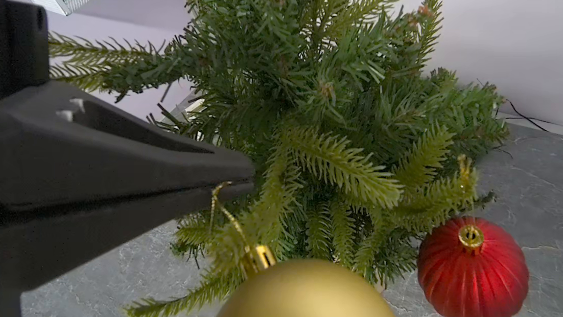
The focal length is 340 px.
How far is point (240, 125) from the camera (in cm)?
22.2
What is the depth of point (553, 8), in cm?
39.6
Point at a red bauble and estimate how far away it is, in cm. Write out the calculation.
Pixel: (472, 269)
Opposite edges: (432, 305), (514, 241)
Span in pixels = √((514 − 432)² + (305 − 241)²) = 104 px
Actual span ≈ 5.3 cm
Distance from the camera = focal length × actual span ÷ span in pixels = 340 × 5.3 ÷ 104 = 17.3 cm
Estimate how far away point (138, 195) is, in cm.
10.0
